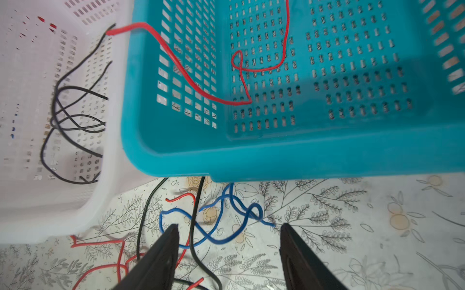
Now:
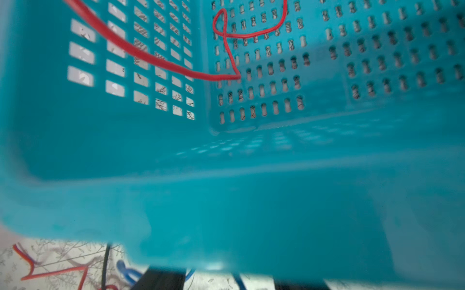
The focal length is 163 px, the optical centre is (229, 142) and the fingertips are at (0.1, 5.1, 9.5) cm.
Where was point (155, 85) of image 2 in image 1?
[195, 104]
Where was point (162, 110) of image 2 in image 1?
[198, 120]
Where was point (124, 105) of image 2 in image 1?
[180, 116]
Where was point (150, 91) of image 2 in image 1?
[192, 108]
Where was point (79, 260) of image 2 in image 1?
[115, 235]
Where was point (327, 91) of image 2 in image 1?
[311, 112]
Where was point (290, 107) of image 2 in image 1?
[286, 123]
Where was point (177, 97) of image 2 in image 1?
[206, 112]
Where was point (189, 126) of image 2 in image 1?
[213, 133]
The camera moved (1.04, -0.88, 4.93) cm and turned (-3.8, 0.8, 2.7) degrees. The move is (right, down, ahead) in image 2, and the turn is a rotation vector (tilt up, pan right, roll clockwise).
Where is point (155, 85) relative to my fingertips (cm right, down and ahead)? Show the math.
Same point in image 1: (195, 104)
Lens distortion: small
Corrected for the turn = (195, 104) rotated by (3.8, -0.8, -2.7) degrees = (190, 94)
Shift in x = 190 - 155 = 35 px
Pixels from centre = 190 - 229 = -39 px
Depth = (focal length * move right - pixels from centre * move ahead) / shift = (163 * 1.04 - (-39) * 4.93) / 35 = (169.52 - (-192.27)) / 35 = 361.79 / 35 = 10.3 cm
Right of the camera ~ -4.7 cm
Down from the camera ~ -3.4 cm
Offset = (right, down, depth) - fingertips = (-4.7, -3.4, 10.3) - (0.1, 5.1, 9.5) = (-4.8, -8.5, 0.8) cm
Would closing now pinch that exact spot? no
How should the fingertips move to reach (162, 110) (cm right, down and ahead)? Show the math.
Same point in image 1: (198, 120)
Lens distortion: small
Corrected for the turn = (198, 120) rotated by (3.8, -0.8, -2.7) degrees = (194, 110)
Shift in x = 194 - 162 = 32 px
Pixels from centre = 194 - 229 = -35 px
Depth = (focal length * move right - pixels from centre * move ahead) / shift = (163 * 1.04 - (-35) * 4.93) / 32 = (169.52 - (-172.55)) / 32 = 342.07 / 32 = 10.7 cm
Right of the camera = (x - centre x) * depth / focal length = (162 - 229) * 10.7 / 163 = -4.4 cm
Down from the camera = (y - centre y) * depth / focal length = (110 - 142) * 10.7 / 163 = -2.1 cm
Offset = (right, down, depth) - fingertips = (-4.4, -2.1, 10.7) - (0.1, 5.1, 9.5) = (-4.5, -7.2, 1.2) cm
Would closing now pinch that exact spot? no
